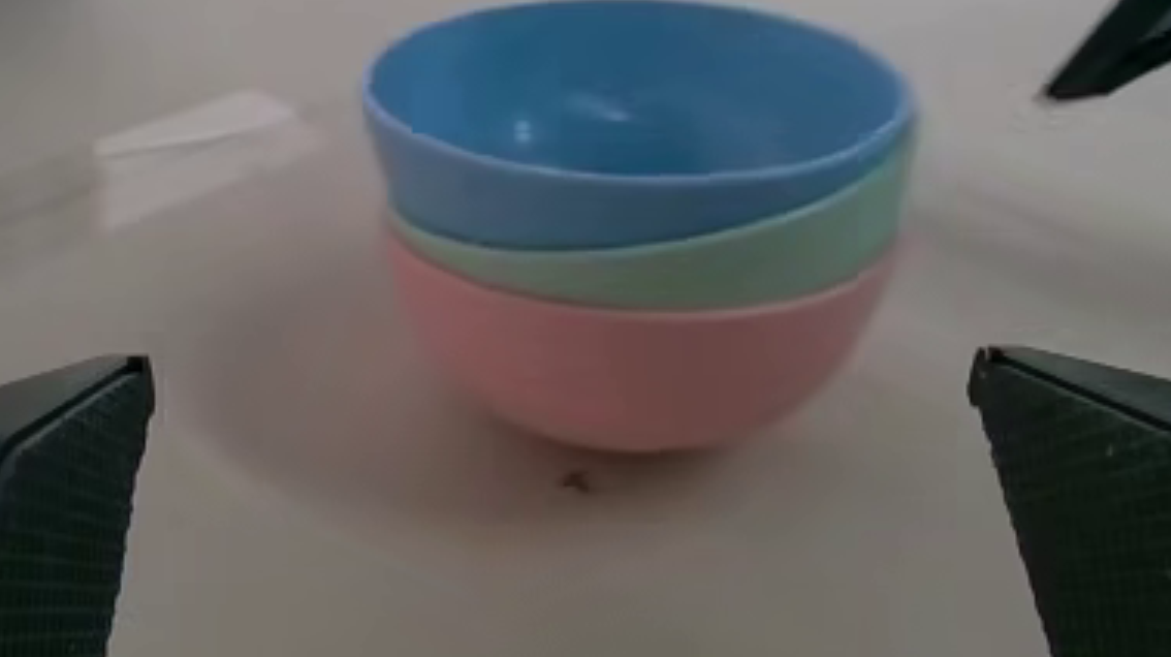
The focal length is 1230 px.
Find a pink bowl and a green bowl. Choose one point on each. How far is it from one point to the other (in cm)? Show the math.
Pink bowl: pixel (590, 376), depth ≈ 26.5 cm
Green bowl: pixel (803, 252), depth ≈ 25.2 cm
Offset in the image plane ≈ 5.0 cm
Depth offset = 26.5 - 25.2 = 1.3 cm
Distance = sqrt(offset in the image plane^2 + depth offset^2) = sqrt(5.0^2 + 1.3^2) = 5.2 cm
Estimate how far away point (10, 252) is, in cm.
37.1
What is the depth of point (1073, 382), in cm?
8.9
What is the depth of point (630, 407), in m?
0.267
